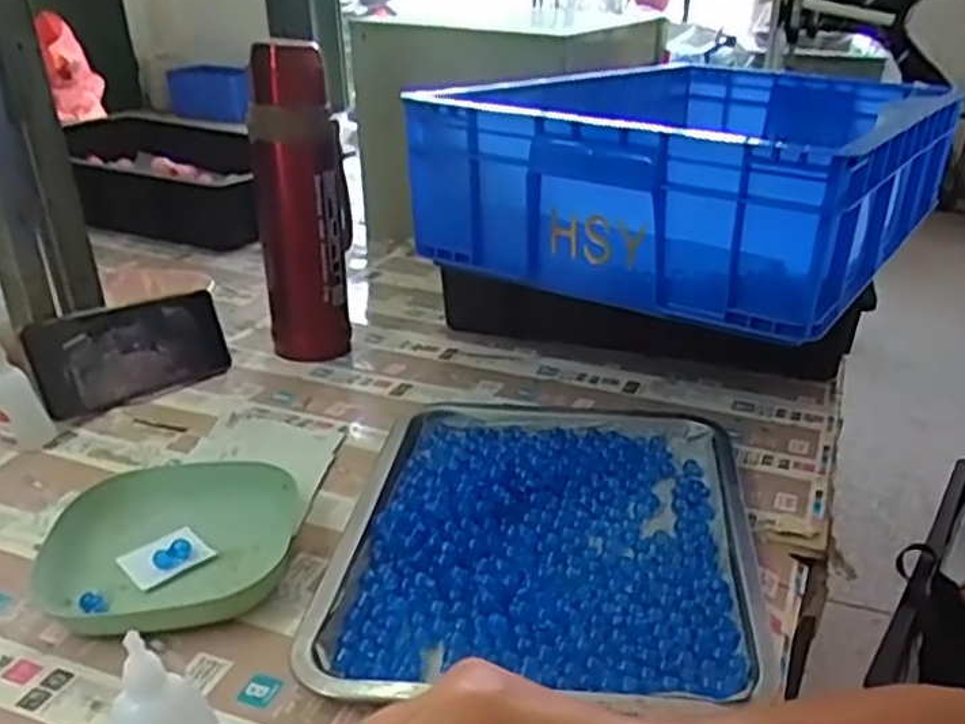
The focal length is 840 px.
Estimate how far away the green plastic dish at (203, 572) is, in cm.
53.1
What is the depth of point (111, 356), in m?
0.712
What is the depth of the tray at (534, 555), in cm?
56.8
